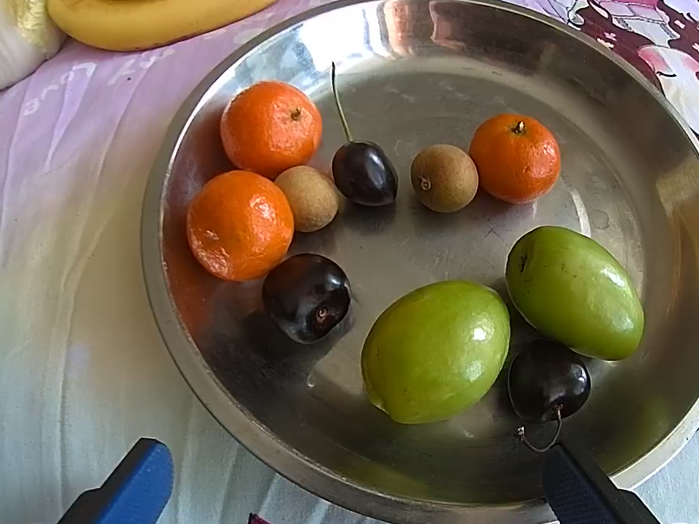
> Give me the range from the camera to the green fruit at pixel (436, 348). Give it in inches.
Maybe 4.7 inches.
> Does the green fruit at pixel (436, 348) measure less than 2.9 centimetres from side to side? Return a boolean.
false
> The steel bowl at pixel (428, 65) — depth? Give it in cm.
About 20.3 centimetres.
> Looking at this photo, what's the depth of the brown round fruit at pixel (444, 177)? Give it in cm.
About 15.5 centimetres from the camera.
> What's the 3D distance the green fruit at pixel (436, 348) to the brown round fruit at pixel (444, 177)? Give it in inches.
I'd say 2.7 inches.
